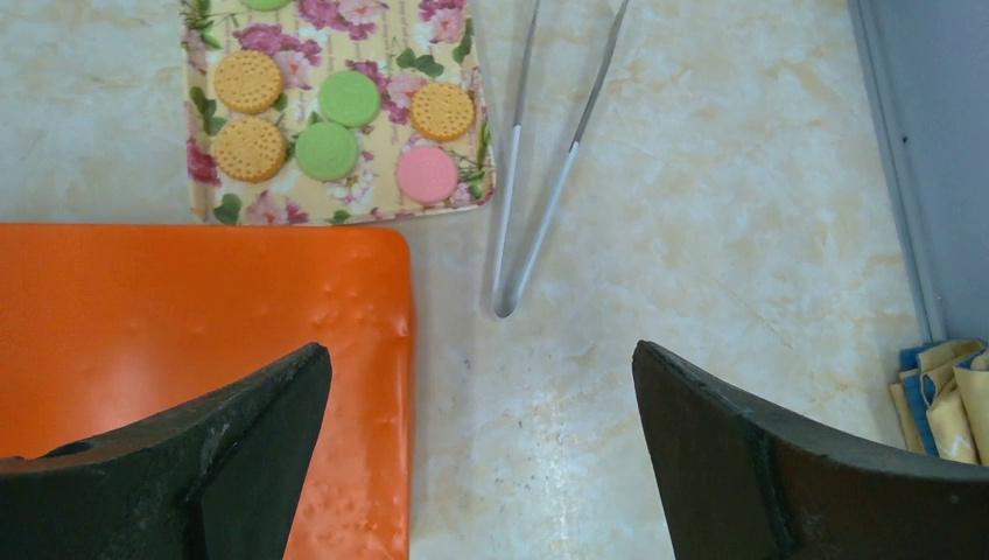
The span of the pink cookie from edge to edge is 4.4 centimetres.
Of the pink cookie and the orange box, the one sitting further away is the pink cookie.
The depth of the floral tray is 40.1 centimetres.
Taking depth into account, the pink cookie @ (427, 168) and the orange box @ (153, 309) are 19.8 centimetres apart.
